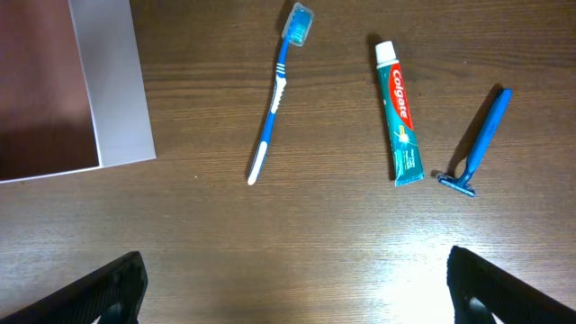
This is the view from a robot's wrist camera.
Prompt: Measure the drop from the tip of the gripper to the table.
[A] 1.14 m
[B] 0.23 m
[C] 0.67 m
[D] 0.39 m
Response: [B] 0.23 m

